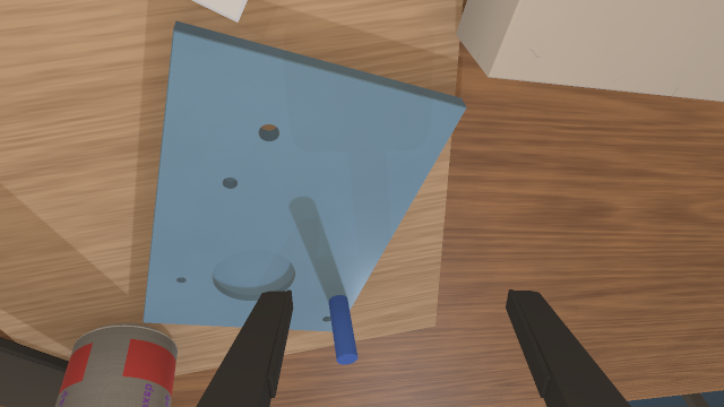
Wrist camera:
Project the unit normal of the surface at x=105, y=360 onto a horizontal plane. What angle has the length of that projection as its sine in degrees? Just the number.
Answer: 90
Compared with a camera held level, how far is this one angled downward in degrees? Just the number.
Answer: 45
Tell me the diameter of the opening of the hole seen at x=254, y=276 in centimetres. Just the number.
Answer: 5
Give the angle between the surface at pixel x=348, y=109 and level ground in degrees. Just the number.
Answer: 0
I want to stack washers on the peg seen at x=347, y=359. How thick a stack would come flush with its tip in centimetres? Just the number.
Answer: 4
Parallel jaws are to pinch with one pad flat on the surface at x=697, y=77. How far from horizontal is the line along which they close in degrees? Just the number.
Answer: 90
